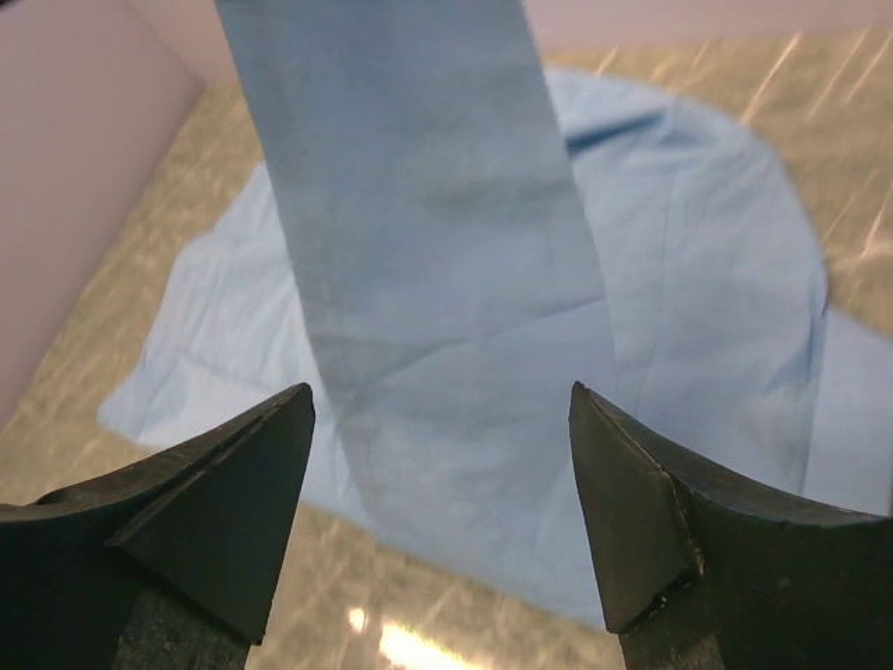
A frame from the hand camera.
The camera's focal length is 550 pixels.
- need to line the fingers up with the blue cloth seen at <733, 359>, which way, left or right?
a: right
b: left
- a
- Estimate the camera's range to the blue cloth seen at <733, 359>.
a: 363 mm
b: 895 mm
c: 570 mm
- a
